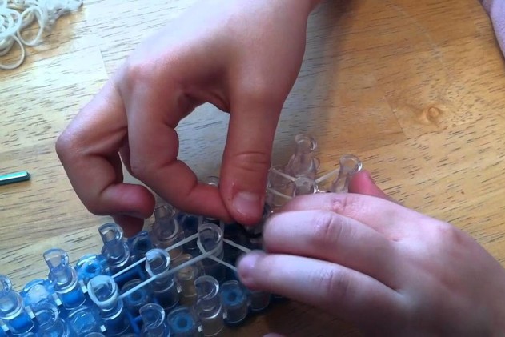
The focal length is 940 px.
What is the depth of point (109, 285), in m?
0.30
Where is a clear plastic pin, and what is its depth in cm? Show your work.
Location: (161, 281)
Opposite edges: (154, 249), (170, 308)
Apparent size = sqrt((170 - 154)**2 + (308 - 249)**2) = 61 px
Real size ~ 2.0 cm
Depth = focal length * real size / apparent size = 940 * 2.0 / 61 = 30.8 cm
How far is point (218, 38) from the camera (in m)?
0.31
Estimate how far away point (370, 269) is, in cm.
29.8
